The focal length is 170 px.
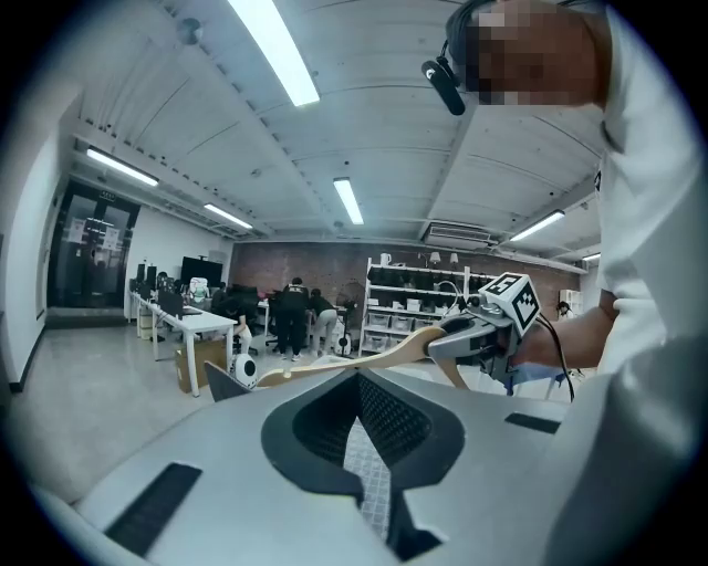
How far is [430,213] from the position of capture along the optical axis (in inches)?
100.82

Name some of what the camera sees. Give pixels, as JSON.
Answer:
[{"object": "hanger", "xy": [404, 345]}]

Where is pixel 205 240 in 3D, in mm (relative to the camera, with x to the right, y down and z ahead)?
(-4155, -1226, 3667)

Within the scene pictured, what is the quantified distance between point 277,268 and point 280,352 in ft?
8.181

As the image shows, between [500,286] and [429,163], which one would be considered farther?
[429,163]

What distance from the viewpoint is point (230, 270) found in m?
4.713

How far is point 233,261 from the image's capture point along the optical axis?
4.716 metres

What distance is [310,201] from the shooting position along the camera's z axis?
2.632 m

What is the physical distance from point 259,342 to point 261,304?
1.116m

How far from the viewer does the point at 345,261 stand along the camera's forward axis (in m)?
4.049

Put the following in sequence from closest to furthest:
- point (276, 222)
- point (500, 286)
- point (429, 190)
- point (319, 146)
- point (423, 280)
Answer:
1. point (500, 286)
2. point (319, 146)
3. point (429, 190)
4. point (423, 280)
5. point (276, 222)

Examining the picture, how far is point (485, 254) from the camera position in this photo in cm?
330.3

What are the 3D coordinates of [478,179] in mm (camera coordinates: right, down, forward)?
(1665, -1406, 1710)

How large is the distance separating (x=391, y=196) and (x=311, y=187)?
1320mm

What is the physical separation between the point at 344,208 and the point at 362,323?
2335 millimetres

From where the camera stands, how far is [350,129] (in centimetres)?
136.1

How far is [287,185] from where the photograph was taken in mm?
2418

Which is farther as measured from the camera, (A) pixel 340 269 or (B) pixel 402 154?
(A) pixel 340 269
